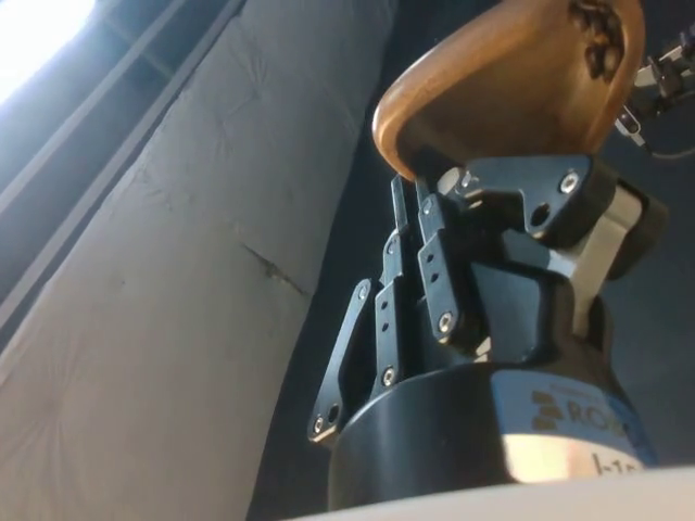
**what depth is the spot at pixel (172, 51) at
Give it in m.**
2.387 m

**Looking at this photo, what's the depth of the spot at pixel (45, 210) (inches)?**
72.9 in

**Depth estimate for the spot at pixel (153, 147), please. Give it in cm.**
212.4 cm

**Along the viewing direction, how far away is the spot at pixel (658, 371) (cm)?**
111.7 cm

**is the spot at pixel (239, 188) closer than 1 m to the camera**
No

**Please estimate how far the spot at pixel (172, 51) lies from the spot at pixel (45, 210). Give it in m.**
0.846 m

